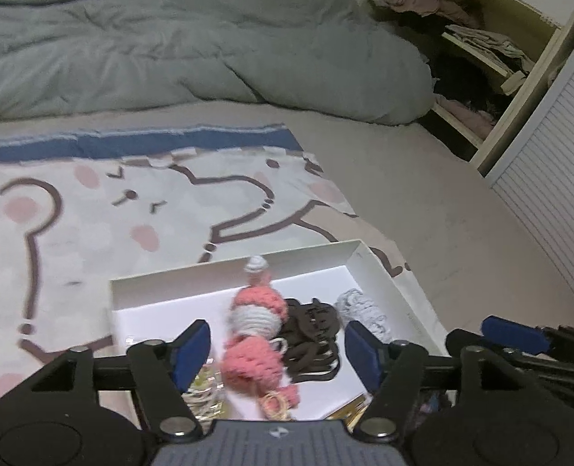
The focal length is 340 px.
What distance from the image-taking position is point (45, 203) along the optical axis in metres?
0.338

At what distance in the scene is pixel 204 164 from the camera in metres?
0.493

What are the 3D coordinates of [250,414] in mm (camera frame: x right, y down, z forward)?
(-33, 163, 274)

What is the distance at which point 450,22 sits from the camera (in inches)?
39.76

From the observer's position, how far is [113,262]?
0.335 metres

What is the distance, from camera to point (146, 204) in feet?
1.344

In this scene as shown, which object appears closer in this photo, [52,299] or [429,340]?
[52,299]

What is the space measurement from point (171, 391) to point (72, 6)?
89.9cm

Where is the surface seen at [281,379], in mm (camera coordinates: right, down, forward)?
(-5, 129, 280)

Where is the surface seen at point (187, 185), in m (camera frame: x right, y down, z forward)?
(-0.138, -0.067, 0.455)

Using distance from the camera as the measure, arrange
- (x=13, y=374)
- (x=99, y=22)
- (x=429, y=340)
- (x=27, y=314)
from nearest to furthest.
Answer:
(x=13, y=374) < (x=27, y=314) < (x=429, y=340) < (x=99, y=22)

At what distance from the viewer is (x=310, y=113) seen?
0.822 metres

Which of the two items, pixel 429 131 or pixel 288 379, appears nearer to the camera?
pixel 288 379

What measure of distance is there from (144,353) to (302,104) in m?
0.798

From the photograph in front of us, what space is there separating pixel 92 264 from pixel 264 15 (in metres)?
0.844

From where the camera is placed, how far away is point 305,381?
1.046ft

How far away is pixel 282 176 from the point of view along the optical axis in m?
0.543

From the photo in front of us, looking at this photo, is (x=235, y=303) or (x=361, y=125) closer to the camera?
(x=235, y=303)

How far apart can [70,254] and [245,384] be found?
231 millimetres

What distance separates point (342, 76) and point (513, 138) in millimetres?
595

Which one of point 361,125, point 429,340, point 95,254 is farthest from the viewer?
point 361,125

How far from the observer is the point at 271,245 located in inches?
17.18

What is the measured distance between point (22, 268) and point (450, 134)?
47.85 inches
